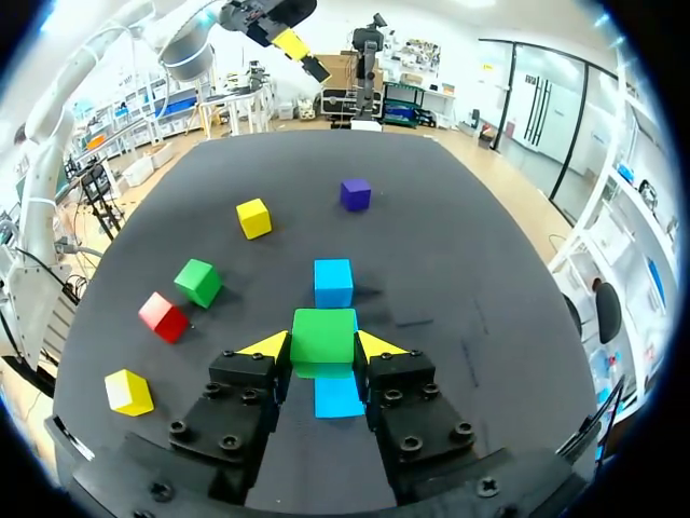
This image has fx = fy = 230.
If the red cube located at (x=164, y=317) were dragged vertically to the bottom of the photo, would the bottom-left quarter contain it?
Yes
Is it false that the red cube located at (x=164, y=317) sits right of the photo's centre?
Yes
Suppose a lens blur is added that grows stronger with distance from the camera. Which of the purple cube located at (x=356, y=191) or the light-blue cube located at (x=334, y=286) would be more blurred?
The purple cube
For the green cube located at (x=197, y=281) to come late in a sideways sweep across the picture, which side should the sweep start on, left or right?
Right
An arrow drawn on the photo from the yellow cube located at (x=252, y=213) to the purple cube located at (x=356, y=191) points which way horizontally, left or right?
Right
To hold on to the green cube located at (x=197, y=281) for as long as possible while panning, which way should the camera go, right or left?
Left
